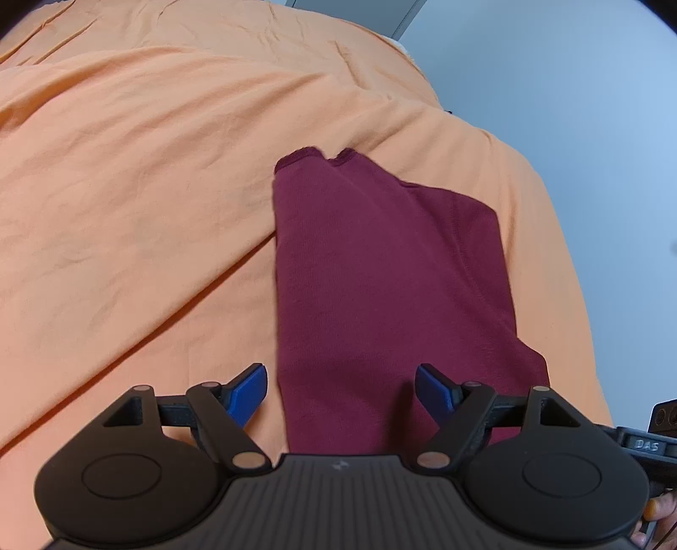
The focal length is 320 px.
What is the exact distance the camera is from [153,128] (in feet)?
0.681

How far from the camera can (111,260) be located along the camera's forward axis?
168mm

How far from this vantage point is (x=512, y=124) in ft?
4.481

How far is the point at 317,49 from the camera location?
0.615 m

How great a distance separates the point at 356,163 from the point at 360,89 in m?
0.181

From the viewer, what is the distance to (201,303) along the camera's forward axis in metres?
0.195

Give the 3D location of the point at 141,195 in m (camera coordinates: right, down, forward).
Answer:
(-0.155, -0.076, 0.193)

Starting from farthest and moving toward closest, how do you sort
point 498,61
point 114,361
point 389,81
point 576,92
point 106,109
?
point 498,61
point 576,92
point 389,81
point 106,109
point 114,361

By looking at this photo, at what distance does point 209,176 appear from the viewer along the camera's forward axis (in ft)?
0.736

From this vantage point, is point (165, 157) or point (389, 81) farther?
point (389, 81)

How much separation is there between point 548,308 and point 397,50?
101.4cm

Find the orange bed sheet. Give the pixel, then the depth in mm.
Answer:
(127, 191), 187 mm

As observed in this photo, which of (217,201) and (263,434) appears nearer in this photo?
(263,434)

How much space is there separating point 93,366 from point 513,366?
26.5cm

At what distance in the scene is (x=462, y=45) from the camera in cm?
161.1

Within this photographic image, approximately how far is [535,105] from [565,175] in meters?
0.457

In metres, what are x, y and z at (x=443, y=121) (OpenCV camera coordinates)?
(0.143, -0.256, 0.395)

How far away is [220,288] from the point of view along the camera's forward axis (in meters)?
0.205
